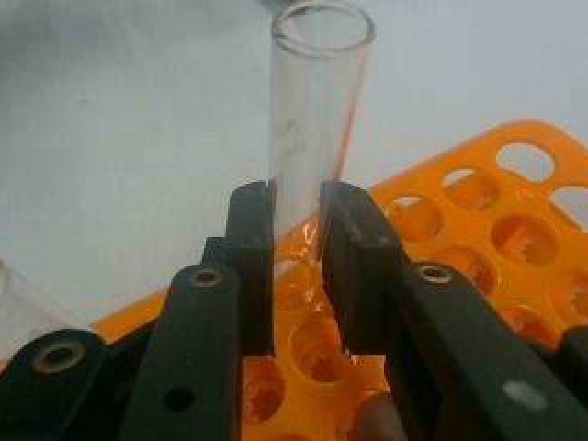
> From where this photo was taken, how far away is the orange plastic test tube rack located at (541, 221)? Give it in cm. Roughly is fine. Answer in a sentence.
The distance from the camera to the orange plastic test tube rack located at (541, 221) is 12 centimeters.
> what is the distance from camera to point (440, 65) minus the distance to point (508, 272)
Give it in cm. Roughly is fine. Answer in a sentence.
Point (440, 65) is farther from the camera than point (508, 272) by 12 centimeters.
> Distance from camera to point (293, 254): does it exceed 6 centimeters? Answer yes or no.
yes
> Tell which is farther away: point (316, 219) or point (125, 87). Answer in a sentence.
Of point (316, 219) and point (125, 87), the more distant from the viewpoint is point (125, 87).
